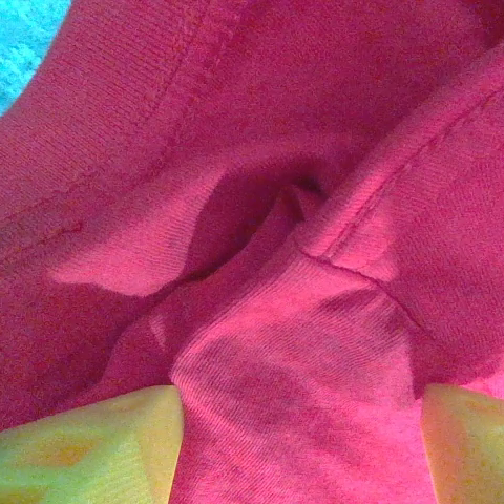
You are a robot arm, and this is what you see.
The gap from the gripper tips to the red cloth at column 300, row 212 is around 44 millimetres.
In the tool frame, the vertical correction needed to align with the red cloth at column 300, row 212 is 42 millimetres up.
